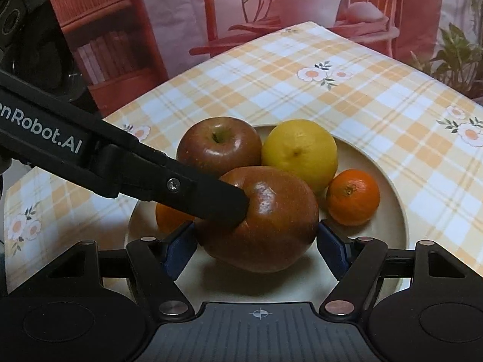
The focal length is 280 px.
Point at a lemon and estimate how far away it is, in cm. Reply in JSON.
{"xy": [300, 148], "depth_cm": 18.1}
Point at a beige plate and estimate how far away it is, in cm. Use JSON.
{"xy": [205, 279], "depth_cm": 18.3}
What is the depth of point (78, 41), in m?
0.485
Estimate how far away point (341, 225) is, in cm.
19.7
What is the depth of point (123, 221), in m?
0.229
